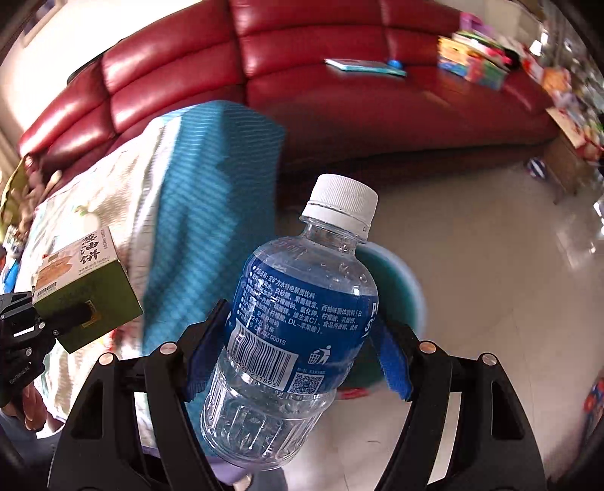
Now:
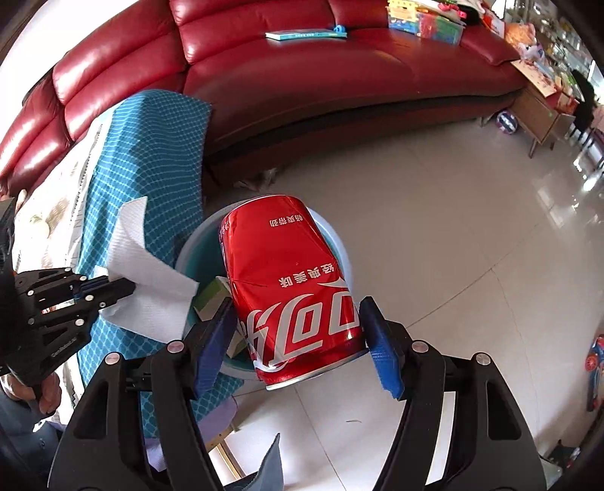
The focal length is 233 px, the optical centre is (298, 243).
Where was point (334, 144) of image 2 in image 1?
[387, 181]
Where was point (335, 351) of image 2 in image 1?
moved
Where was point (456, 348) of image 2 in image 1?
hidden
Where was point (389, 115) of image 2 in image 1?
[438, 159]
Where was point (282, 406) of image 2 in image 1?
hidden
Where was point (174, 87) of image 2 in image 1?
[235, 99]
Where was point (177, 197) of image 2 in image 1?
[262, 221]
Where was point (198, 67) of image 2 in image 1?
[258, 82]
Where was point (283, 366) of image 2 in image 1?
moved
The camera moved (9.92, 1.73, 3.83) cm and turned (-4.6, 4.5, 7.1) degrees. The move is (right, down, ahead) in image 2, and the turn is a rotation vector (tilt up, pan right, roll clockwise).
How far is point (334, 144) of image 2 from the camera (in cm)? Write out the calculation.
Same point in image 1: (387, 181)
Lens distortion: too large to triangulate
Depth ≈ 71.9 cm
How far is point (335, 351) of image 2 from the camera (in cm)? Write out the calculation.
Same point in image 1: it moved, so can't triangulate
Depth ≈ 8.7 cm
